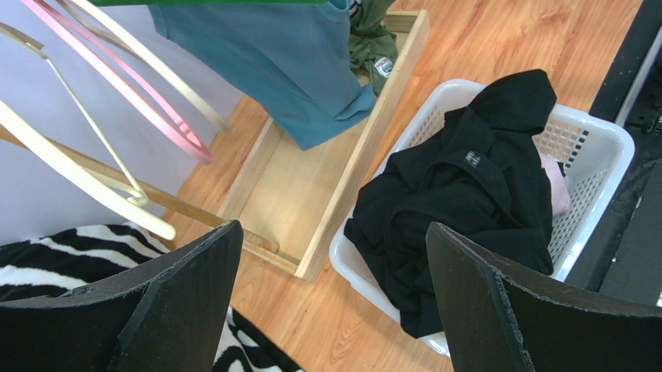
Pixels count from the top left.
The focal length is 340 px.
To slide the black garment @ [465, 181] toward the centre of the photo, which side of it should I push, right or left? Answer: right
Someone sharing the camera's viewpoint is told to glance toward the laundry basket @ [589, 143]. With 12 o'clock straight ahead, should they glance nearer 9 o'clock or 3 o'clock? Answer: 3 o'clock
